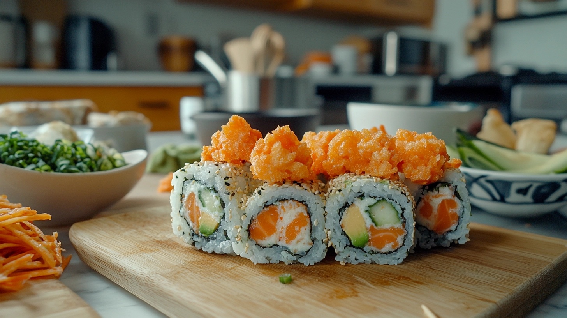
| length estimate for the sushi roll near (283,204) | 74 mm |
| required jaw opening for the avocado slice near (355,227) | 13 mm |
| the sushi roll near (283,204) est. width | 43 mm |
